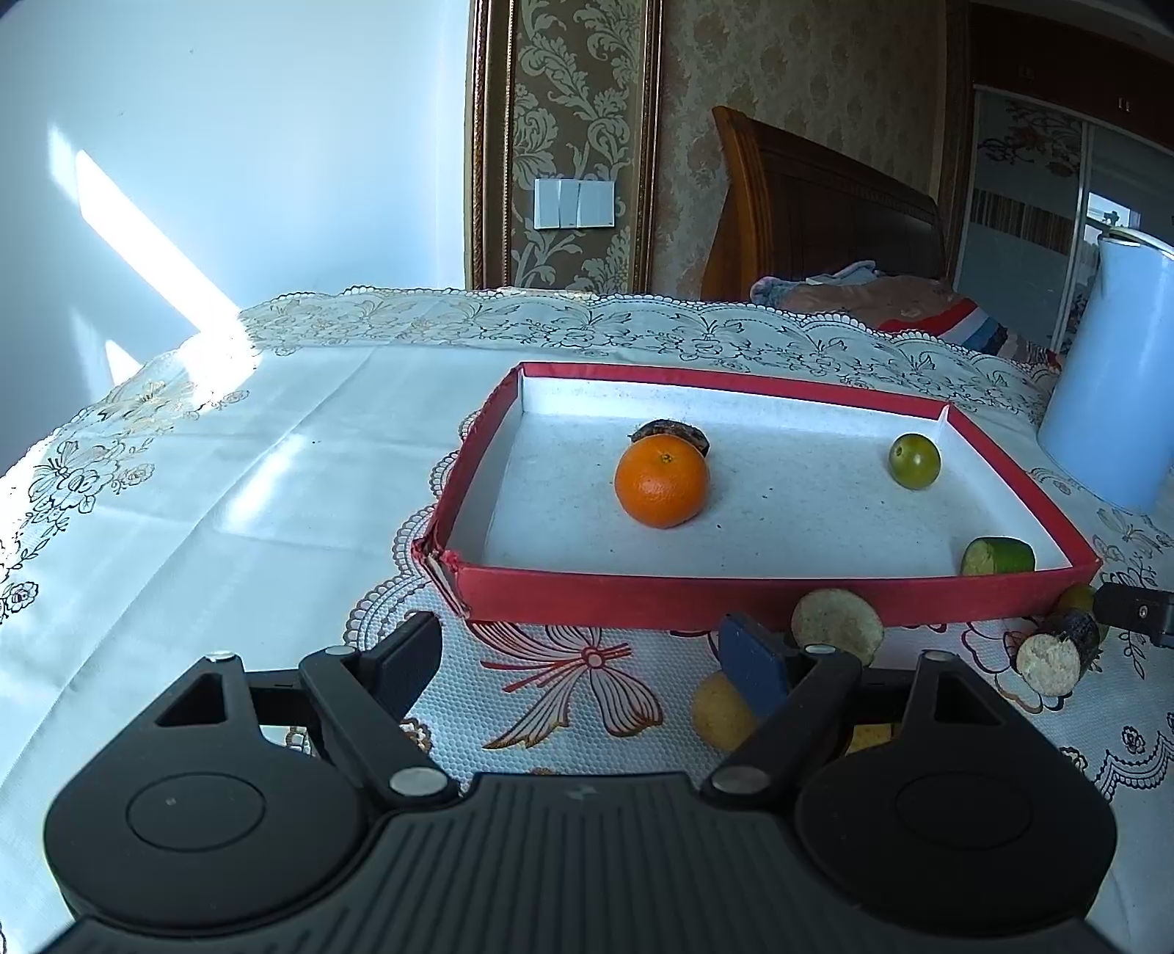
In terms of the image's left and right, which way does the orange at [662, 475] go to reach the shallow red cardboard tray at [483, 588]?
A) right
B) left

B) left

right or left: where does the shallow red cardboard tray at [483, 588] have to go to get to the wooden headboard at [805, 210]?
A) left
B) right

B) right

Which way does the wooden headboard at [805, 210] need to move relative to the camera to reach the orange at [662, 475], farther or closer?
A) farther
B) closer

B) closer

